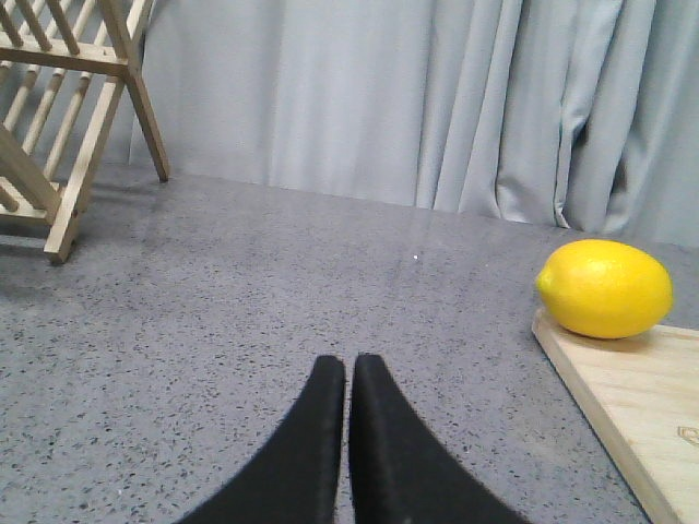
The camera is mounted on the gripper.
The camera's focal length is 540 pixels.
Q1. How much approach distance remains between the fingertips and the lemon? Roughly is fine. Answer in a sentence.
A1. Looking down the gripper's axis, the fingertips are behind the lemon by 20 cm.

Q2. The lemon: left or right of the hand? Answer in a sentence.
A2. To line up with the lemon, the gripper must shift right.

